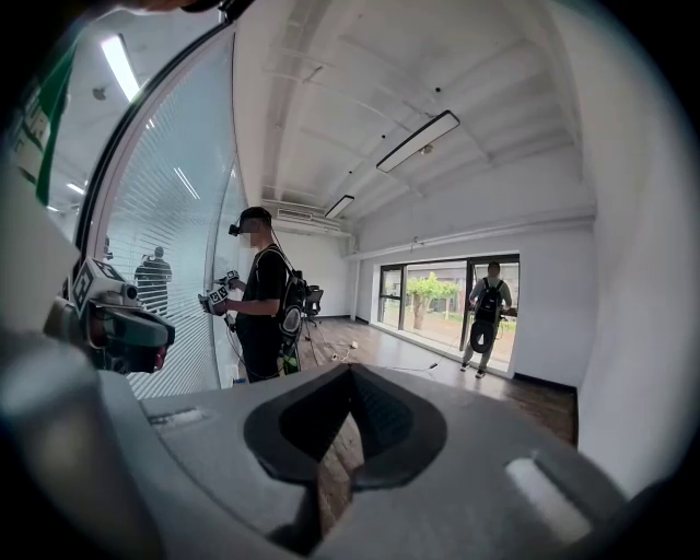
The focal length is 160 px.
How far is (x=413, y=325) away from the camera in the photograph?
3327 mm

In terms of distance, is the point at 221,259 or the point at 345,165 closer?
the point at 221,259

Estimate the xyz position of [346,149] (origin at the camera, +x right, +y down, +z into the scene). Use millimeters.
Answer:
(-138, -1987, 2163)

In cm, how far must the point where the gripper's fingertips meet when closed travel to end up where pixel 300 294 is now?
89.1

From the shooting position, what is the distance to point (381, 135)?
183.1 centimetres

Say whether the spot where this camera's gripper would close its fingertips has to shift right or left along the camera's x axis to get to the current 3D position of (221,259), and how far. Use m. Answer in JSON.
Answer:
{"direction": "left", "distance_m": 1.192}

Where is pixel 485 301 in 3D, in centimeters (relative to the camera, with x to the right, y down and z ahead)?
(156.5, 28.5, 167.3)

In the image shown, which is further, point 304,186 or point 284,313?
point 304,186

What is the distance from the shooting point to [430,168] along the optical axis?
2.294 m

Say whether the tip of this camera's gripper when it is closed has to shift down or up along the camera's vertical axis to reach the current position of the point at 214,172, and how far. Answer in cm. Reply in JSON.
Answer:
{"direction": "up", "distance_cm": 77.6}

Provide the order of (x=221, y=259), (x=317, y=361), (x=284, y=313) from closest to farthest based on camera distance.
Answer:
(x=284, y=313) < (x=221, y=259) < (x=317, y=361)

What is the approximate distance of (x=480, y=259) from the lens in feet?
7.203

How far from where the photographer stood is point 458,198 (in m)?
2.201

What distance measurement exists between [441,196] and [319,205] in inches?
111.39

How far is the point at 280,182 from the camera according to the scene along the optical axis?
2869mm

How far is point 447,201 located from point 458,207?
0.242 m

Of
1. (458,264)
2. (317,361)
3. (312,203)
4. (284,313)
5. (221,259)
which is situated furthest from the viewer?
(312,203)

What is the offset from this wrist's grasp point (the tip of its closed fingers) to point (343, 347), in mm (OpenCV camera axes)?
(-179, 1114, 2523)

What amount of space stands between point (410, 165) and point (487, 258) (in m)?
1.910

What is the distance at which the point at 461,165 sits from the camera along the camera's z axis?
203.9cm

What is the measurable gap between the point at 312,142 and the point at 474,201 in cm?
256.2

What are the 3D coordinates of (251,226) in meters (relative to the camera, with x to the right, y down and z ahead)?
(-0.582, -0.285, 0.810)

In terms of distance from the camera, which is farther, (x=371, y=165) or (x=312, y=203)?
(x=312, y=203)

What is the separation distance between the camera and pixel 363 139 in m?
1.943

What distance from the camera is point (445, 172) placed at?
2.277 meters

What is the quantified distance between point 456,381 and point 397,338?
159.9cm

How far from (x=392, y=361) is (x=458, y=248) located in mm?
2073
